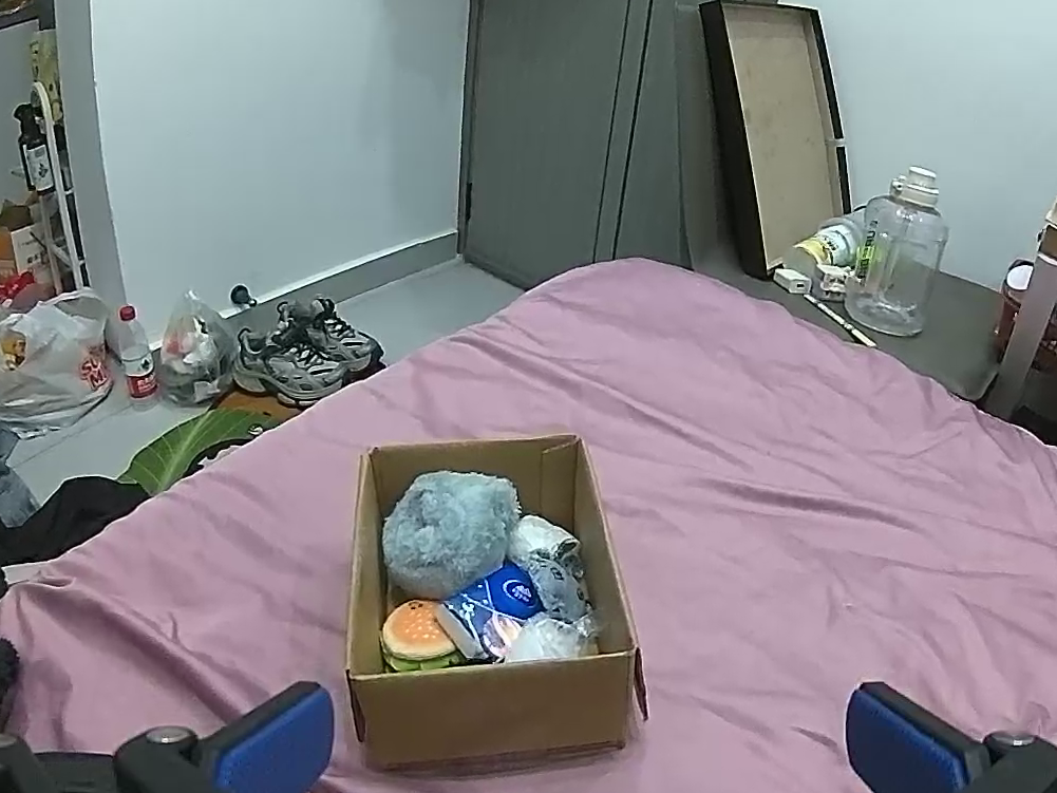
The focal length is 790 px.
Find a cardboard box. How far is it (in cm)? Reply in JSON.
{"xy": [469, 714], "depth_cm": 40.1}
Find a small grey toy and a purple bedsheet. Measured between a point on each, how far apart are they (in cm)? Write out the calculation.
Small grey toy: pixel (445, 533), depth ≈ 48.2 cm
Purple bedsheet: pixel (820, 524), depth ≈ 62.3 cm
Gap in the image plane ≈ 27.8 cm
Depth gap = 62.3 - 48.2 = 14.1 cm
Straight-line distance = √(gap in the image plane² + depth gap²) = √(27.8² + 14.1²) = 31.2 cm
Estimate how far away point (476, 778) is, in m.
0.43
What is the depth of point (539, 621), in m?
0.47
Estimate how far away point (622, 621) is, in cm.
42.1
